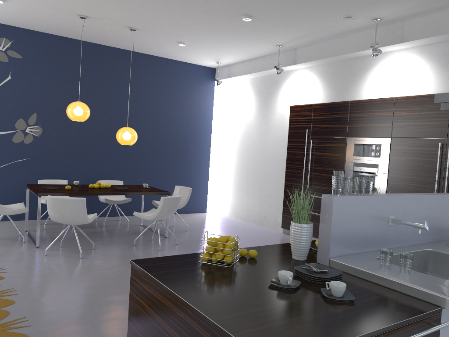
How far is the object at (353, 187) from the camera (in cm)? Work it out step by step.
Edges: (354, 177), (352, 195)
True size ~ 12.4 cm
Size in the image = sqrt((354 - 352)**2 + (195 - 177)**2) = 18 px
Focal length ~ 390 px
Depth = focal length * true size / size in the image = 390 * 12.4 / 18 = 268.7 cm
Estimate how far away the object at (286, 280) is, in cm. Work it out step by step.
Edges: (269, 282), (300, 282)
True size ~ 16.7 cm
Size in the image = 300 - 269 = 31 px
Depth = focal length * true size / size in the image = 390 * 16.7 / 31 = 210.1 cm
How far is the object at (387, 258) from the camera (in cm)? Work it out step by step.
Edges: (386, 248), (384, 271)
True size ~ 13.0 cm
Size in the image = sqrt((386 - 384)**2 + (271 - 248)**2) = 23 px
Depth = focal length * true size / size in the image = 390 * 13.0 / 23 = 220.4 cm
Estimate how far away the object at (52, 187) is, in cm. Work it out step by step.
Edges: (42, 187), (59, 187)
True size ~ 26.7 cm
Size in the image = 59 - 42 = 17 px
Depth = focal length * true size / size in the image = 390 * 26.7 / 17 = 612.5 cm
